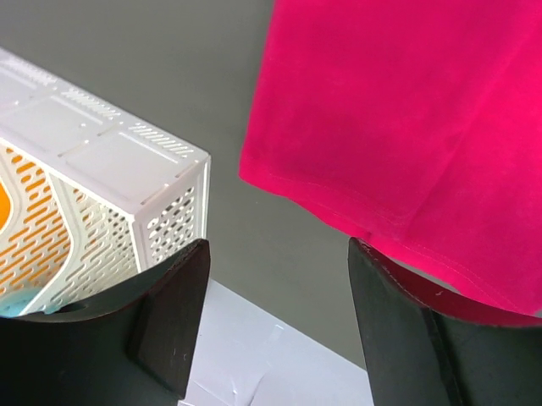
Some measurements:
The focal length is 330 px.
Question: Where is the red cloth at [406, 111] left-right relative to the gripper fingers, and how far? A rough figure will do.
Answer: 7 centimetres right

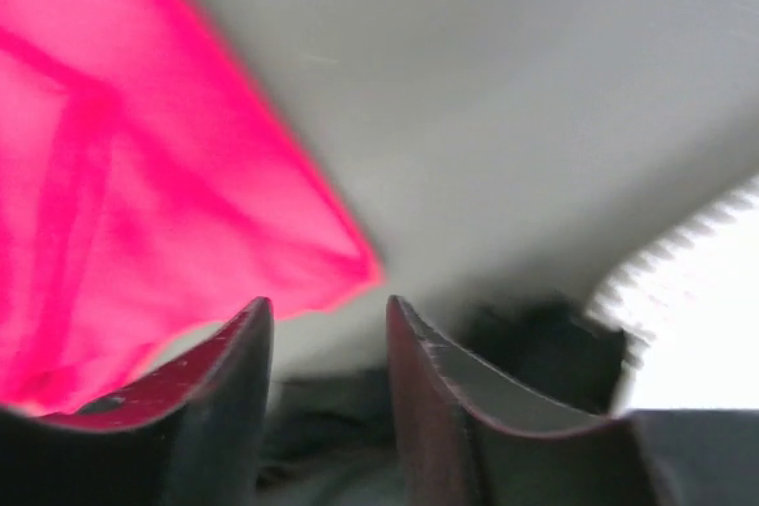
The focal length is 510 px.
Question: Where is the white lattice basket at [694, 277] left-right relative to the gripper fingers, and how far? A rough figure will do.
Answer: 18 centimetres right

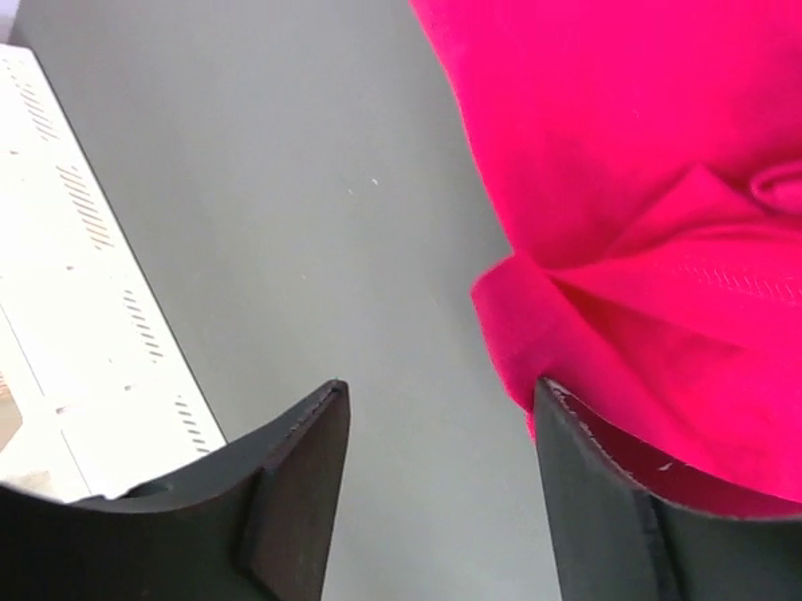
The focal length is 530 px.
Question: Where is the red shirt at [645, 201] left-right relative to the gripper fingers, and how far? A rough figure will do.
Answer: 6 centimetres right

